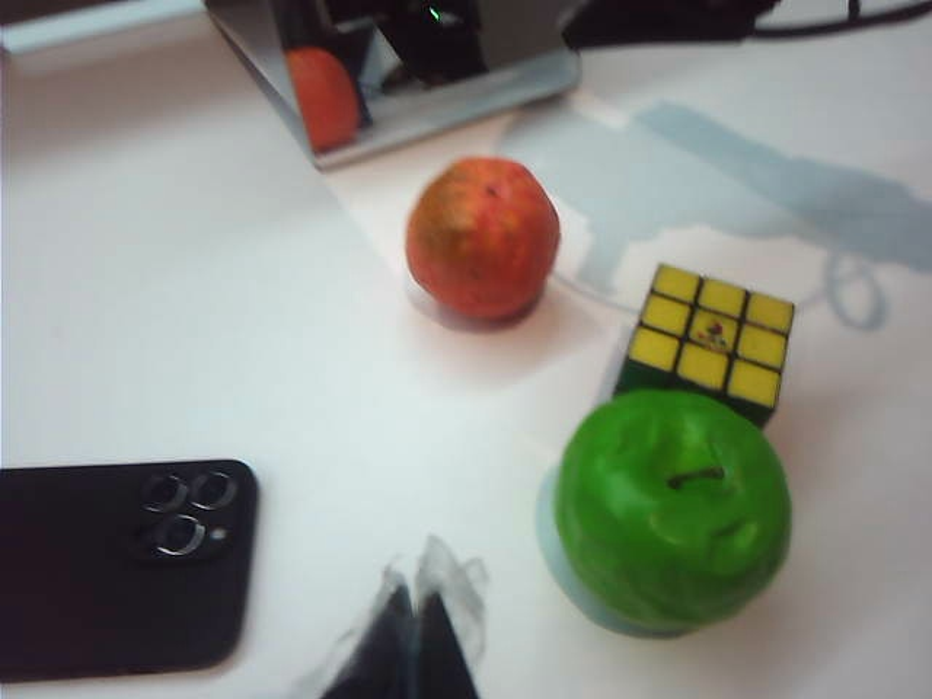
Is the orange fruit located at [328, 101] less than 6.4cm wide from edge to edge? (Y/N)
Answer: Y
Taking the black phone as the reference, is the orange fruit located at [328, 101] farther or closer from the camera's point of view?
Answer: Farther
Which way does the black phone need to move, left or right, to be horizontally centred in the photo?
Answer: Right
